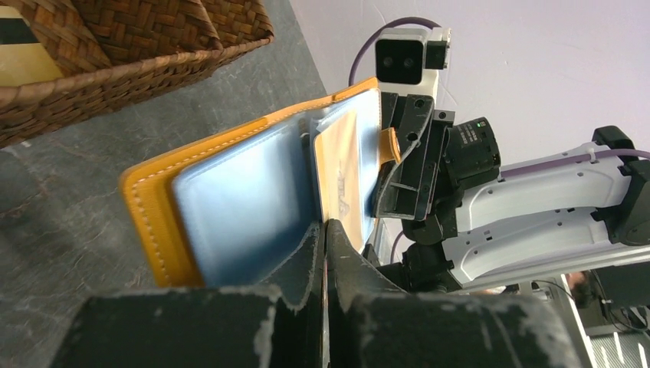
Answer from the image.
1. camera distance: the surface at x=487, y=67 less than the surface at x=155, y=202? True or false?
False
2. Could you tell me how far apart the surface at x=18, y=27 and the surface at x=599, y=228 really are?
21.7 in
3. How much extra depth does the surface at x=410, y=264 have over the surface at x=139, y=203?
17.1 in
